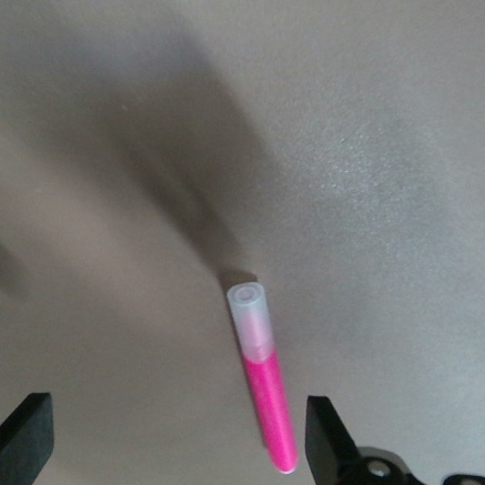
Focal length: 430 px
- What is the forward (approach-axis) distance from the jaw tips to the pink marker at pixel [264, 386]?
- 4.5 centimeters
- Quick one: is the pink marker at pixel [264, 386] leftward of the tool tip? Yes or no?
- no
